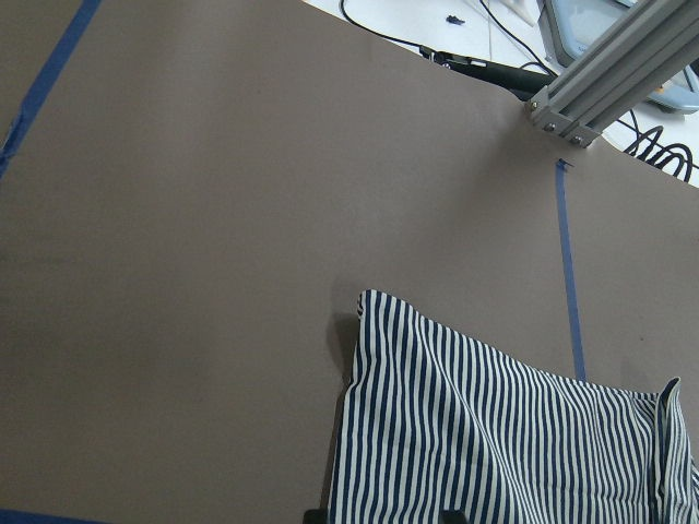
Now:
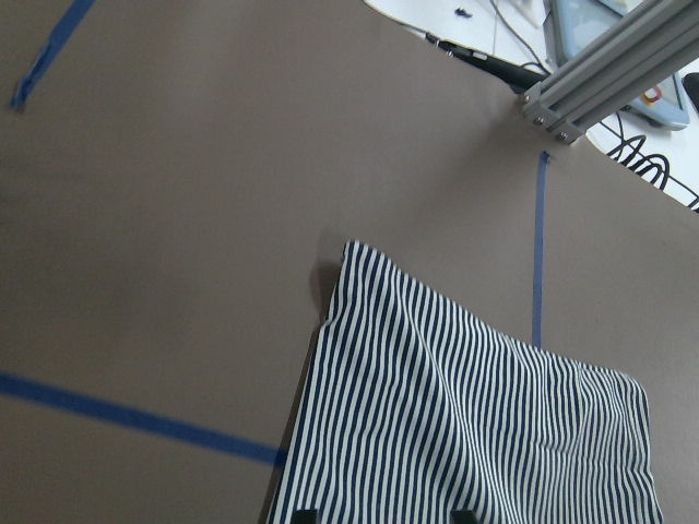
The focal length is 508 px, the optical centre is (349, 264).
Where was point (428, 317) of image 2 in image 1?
[461, 366]
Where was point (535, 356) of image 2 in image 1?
[582, 392]
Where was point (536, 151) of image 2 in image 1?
[551, 159]
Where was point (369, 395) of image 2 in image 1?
[409, 464]
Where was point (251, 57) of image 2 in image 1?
[237, 99]
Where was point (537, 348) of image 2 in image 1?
[583, 383]
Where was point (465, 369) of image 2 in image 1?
[509, 421]
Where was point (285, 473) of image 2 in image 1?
out of view
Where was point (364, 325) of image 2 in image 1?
[392, 384]
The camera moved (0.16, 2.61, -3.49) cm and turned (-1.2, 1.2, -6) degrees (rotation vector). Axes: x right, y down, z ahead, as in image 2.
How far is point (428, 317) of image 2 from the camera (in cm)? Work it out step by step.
Match in image 1: (461, 366)
Lens distortion: small
With the camera's turn undone = (461, 366) rotated by (1.2, -1.2, 6) degrees = (439, 365)
Disparity in y = 365 − 317 = 48 px
Pixels from centre = 365 − 264 = 101 px
Depth = (focal length × move down − pixels from centre × move ahead) ÷ disparity = (508 × 2.61 − 101 × (-3.49)) ÷ 48 = (1325.88 − (-352.49)) ÷ 48 = 1678.37 ÷ 48 = 35.0 cm
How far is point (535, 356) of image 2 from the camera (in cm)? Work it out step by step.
Match in image 1: (582, 392)
Lens distortion: small
With the camera's turn undone = (582, 392) rotated by (1.2, -1.2, 6) degrees = (554, 402)
Disparity in y = 402 − 356 = 46 px
Pixels from centre = 402 − 264 = 138 px
Depth = (focal length × move down − pixels from centre × move ahead) ÷ disparity = (508 × 2.61 − 138 × (-3.49)) ÷ 46 = (1325.88 − (-481.62)) ÷ 46 = 1807.5 ÷ 46 = 39.3 cm
